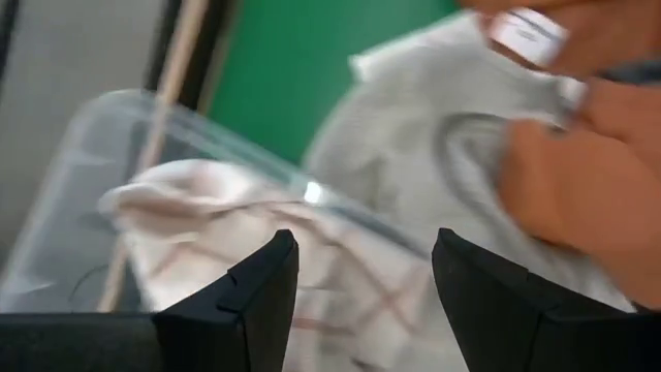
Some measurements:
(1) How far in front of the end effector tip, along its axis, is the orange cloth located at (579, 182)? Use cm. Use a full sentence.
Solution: Along where the gripper points, the separation between its tips and the orange cloth located at (579, 182) is 10.7cm.
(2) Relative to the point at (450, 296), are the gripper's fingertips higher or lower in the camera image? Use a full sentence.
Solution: The gripper's fingertips are higher in the camera image.
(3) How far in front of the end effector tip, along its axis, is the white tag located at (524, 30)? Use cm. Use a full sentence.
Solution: Along where the gripper points, the separation between its tips and the white tag located at (524, 30) is 21.1cm.
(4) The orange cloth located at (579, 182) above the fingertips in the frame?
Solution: Yes.
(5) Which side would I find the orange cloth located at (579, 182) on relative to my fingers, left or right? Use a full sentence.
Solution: To line up with the orange cloth located at (579, 182), the gripper must shift right.
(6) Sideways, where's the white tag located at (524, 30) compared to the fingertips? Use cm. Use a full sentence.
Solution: Centering the tool tip on the white tag located at (524, 30) calls for a sideways translation of 14.9cm to the right.
